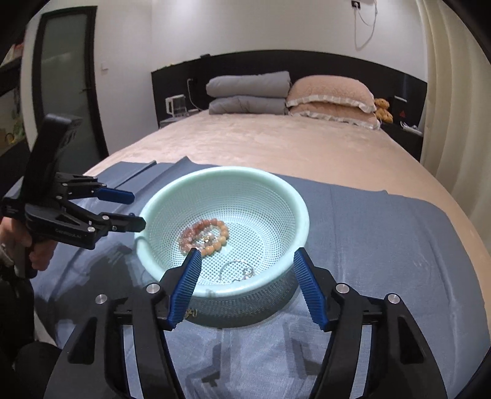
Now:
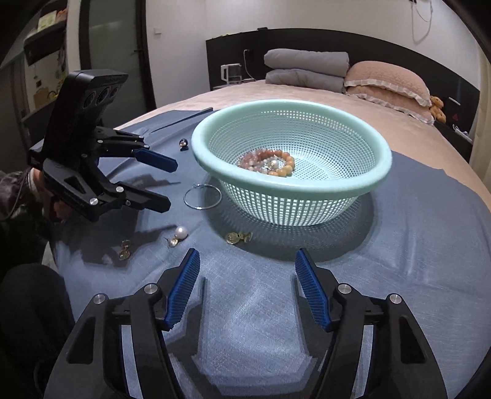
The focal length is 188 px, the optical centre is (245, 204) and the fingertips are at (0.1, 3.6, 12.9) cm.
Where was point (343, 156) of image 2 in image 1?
[272, 218]
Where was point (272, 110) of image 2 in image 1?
[205, 180]
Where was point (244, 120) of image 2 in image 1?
[181, 195]
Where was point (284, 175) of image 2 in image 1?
[219, 247]
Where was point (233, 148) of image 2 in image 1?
[174, 223]
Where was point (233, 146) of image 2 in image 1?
[175, 221]
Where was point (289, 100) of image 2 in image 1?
[220, 167]
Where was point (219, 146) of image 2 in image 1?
[162, 225]
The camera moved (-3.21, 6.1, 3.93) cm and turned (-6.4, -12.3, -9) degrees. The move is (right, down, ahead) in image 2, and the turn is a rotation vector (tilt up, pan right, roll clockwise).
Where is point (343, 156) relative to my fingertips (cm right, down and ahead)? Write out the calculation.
Match in image 1: (272, 218)
Lens distortion: too large to triangulate
Estimated depth ≈ 20.4 cm
Right of the camera ≈ 12.2 cm
Down from the camera ≈ -5.9 cm
From the fingertips = (right, down, depth) - fingertips = (12.2, -5.9, 20.4) - (0.1, 3.6, 12.9) = (12.1, -9.5, 7.5) cm
Would the fingertips close on that exact spot? no
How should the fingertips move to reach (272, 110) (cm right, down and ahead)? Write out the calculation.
Match in image 1: (205, 180)
Lens distortion: too large to triangulate
Estimated depth ≈ 23.6 cm
Right of the camera ≈ 3.8 cm
Down from the camera ≈ -13.0 cm
From the fingertips = (right, down, depth) - fingertips = (3.8, -13.0, 23.6) - (0.1, 3.6, 12.9) = (3.7, -16.6, 10.7) cm
Would the fingertips close on that exact spot? no
